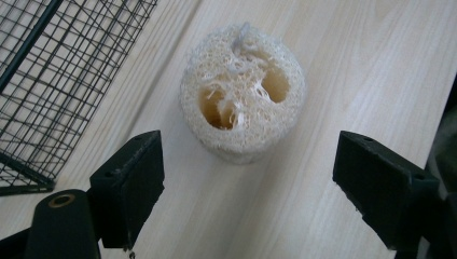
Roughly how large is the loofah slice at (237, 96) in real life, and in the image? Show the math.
True size ≈ 6.0 cm
Edges: (207, 145), (274, 40)
Size in the image = √((274 − 207)² + (145 − 40)²) = 125 px
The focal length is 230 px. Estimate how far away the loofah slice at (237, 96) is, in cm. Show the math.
Distance = focal length × true size / size in the image = 230 × 6.0 / 125 = 11.0 cm
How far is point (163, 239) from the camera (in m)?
0.178
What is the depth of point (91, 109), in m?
0.200
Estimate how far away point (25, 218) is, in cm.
18.8
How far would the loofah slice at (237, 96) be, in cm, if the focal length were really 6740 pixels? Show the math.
Distance = focal length × true size / size in the image = 6740 × 6.0 / 125 = 323.5 cm
